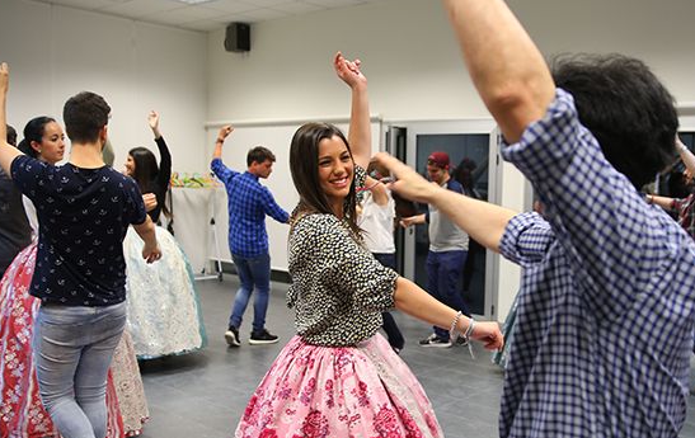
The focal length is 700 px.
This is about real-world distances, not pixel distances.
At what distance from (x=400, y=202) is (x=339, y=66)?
4.26 meters

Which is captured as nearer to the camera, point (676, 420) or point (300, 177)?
point (676, 420)

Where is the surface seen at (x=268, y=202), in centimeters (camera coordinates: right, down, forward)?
(-65, -14, 579)

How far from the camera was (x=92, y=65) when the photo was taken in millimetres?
9102

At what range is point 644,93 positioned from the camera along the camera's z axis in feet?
3.04

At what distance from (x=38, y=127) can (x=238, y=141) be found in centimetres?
650

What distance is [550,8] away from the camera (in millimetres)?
6757

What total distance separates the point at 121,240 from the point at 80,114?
531mm

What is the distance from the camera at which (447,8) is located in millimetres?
798

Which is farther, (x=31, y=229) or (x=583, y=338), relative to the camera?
(x=31, y=229)

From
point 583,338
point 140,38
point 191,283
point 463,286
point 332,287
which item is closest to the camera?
point 583,338

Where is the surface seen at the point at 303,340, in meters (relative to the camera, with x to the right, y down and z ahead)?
(-0.14, 0.38, 2.22)

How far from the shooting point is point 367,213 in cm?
582

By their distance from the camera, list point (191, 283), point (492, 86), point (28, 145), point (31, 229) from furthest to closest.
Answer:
point (191, 283) → point (31, 229) → point (28, 145) → point (492, 86)

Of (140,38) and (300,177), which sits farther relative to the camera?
(140,38)

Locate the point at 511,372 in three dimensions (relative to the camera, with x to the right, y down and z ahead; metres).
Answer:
(0.24, 0.22, 1.01)

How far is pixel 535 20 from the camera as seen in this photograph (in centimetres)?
686

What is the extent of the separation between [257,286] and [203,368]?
96 centimetres

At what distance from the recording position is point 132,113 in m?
9.49

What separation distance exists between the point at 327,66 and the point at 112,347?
634 cm

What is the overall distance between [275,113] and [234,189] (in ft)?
12.7

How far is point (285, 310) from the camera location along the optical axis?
7435 mm

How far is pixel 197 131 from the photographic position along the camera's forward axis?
34.0ft
